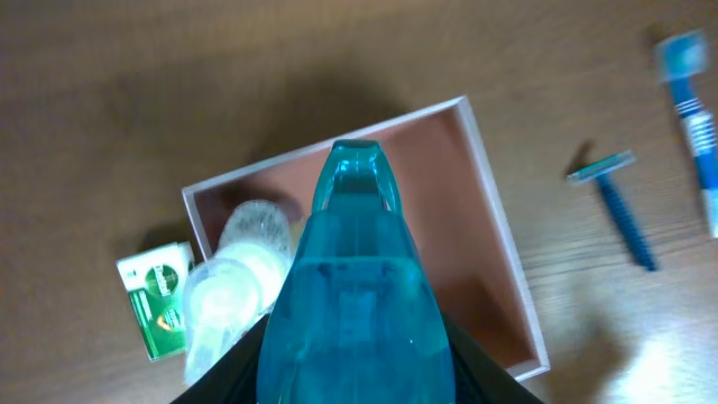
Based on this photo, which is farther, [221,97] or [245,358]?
[221,97]

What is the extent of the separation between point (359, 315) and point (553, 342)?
346 millimetres

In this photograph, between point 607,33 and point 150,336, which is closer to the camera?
point 150,336

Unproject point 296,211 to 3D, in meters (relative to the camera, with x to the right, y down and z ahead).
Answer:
(-0.057, 0.008, 0.328)

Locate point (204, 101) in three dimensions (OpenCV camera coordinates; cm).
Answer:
(-13.9, -9.0, 32.3)

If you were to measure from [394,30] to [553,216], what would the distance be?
223mm

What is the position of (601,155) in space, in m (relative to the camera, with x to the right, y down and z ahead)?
(0.223, -0.044, 0.335)

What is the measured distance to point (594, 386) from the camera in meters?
0.34

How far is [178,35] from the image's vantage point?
0.32m

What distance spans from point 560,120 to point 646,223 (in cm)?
12.7

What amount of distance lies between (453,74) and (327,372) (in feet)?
1.04

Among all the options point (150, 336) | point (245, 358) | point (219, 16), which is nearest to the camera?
point (245, 358)

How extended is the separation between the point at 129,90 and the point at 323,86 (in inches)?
6.78

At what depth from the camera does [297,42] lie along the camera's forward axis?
1.063 feet

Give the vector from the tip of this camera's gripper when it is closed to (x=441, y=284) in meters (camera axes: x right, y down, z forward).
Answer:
(0.074, 0.040, 0.235)

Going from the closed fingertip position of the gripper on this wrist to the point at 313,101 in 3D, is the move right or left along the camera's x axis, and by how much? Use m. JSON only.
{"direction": "left", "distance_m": 0.041}

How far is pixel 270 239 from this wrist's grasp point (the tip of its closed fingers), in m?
0.14

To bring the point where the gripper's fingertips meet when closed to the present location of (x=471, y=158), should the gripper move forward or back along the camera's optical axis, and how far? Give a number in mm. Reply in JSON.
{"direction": "forward", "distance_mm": 158}

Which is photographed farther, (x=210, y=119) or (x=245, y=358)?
(x=210, y=119)

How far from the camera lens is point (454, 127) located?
269 millimetres

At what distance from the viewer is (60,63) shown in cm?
31.8

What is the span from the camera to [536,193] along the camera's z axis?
13.15 inches

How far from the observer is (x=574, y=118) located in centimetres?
33.3

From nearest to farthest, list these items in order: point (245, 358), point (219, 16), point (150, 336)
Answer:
point (245, 358) < point (150, 336) < point (219, 16)

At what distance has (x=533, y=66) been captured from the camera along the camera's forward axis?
331mm

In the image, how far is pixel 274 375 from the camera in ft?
0.21

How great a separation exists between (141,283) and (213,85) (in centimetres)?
17.9
